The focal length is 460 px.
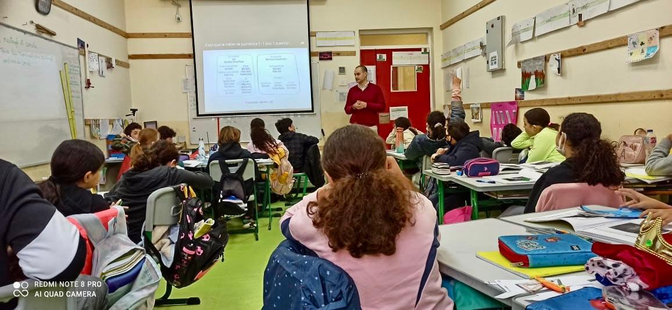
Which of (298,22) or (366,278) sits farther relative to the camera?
(298,22)

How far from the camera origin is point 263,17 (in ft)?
22.5

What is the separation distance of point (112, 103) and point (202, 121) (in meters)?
1.25

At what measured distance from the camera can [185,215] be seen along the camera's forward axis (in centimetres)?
233

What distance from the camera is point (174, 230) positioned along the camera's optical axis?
2.42 meters

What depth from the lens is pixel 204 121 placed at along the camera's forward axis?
691 centimetres

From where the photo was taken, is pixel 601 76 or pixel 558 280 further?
pixel 601 76

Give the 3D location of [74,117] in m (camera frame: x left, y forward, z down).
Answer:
(2.82, 5.02, -0.41)

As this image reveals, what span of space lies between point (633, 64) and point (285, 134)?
3457 mm

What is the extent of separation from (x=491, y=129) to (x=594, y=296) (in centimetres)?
495

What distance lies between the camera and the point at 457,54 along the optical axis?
21.6ft

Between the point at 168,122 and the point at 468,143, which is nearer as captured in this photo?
the point at 468,143

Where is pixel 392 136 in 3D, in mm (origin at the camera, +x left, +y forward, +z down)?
(-759, 6293, -256)

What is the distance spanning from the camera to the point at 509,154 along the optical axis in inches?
167

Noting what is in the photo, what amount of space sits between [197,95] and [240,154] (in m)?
2.81

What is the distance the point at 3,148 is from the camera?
12.7 feet

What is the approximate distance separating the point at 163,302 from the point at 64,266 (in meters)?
1.77

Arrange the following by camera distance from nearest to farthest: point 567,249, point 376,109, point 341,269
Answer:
1. point 341,269
2. point 567,249
3. point 376,109

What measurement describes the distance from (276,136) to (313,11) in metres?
1.98

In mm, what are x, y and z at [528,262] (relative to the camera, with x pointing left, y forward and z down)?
(-517, 1251, 289)

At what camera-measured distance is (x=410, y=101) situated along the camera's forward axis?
7445mm

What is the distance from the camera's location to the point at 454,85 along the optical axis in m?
5.64

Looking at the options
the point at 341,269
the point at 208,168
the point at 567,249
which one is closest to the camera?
the point at 341,269
